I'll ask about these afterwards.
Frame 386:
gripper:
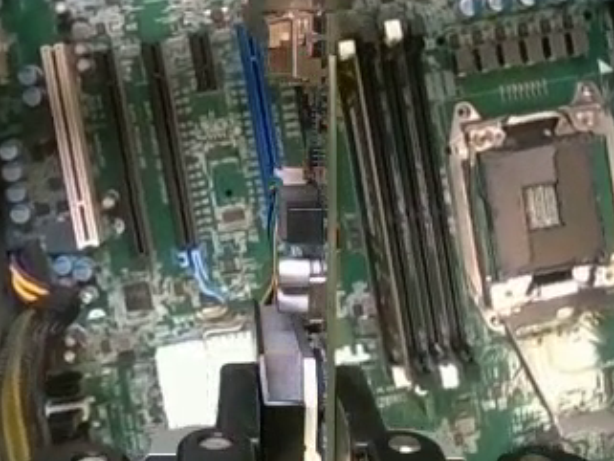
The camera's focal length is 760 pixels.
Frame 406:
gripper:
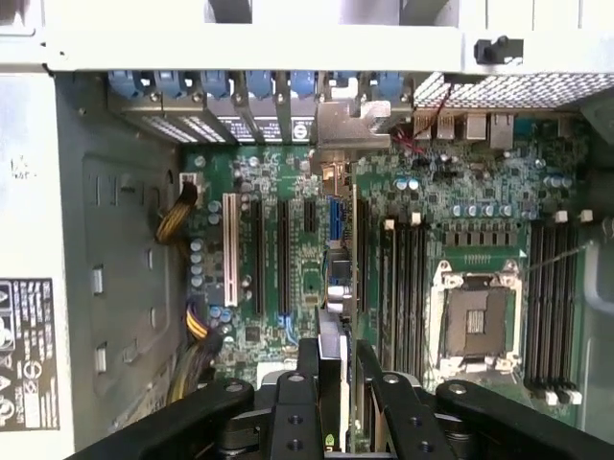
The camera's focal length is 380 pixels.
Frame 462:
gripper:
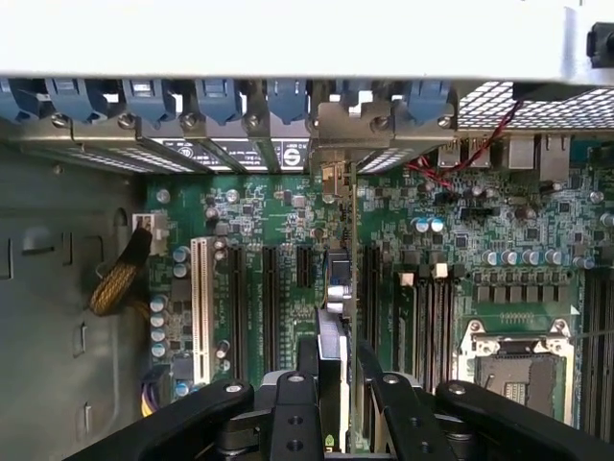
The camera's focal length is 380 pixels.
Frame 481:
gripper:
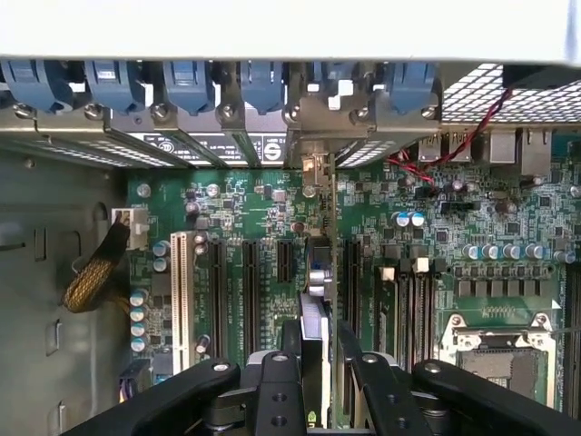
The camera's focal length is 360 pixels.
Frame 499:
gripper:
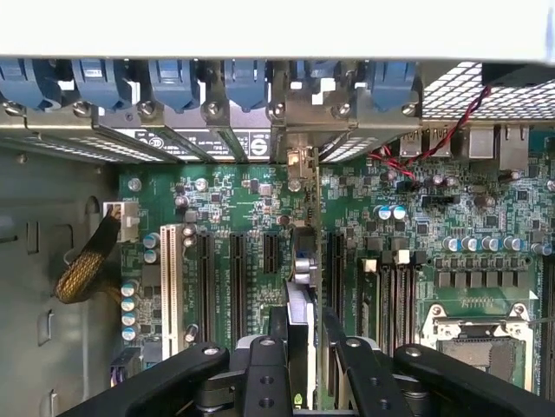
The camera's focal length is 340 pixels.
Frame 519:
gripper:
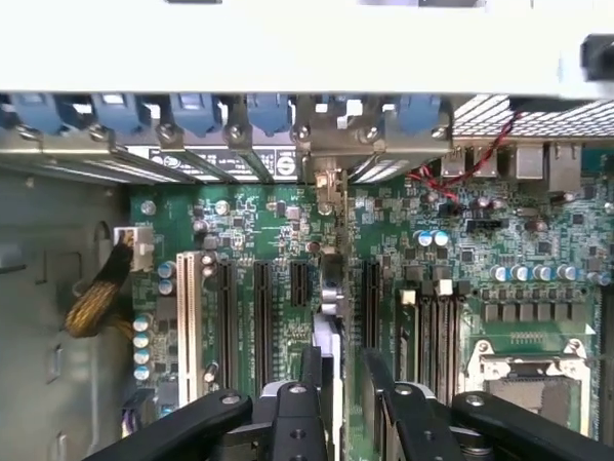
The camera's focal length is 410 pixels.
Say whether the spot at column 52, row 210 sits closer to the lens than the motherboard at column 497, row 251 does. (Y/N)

Y

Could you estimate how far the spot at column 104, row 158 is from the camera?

13.1 centimetres

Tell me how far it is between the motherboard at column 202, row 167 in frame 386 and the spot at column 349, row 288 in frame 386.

8.4 centimetres

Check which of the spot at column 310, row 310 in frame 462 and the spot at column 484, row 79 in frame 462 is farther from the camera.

the spot at column 310, row 310 in frame 462

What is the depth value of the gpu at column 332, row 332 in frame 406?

14.1 centimetres

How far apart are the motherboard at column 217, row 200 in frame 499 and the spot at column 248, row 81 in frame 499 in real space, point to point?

12.9 centimetres

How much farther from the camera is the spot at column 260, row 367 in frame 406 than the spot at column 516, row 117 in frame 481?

12.8 centimetres

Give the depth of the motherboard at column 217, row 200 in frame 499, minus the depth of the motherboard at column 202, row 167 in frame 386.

-10.8 centimetres

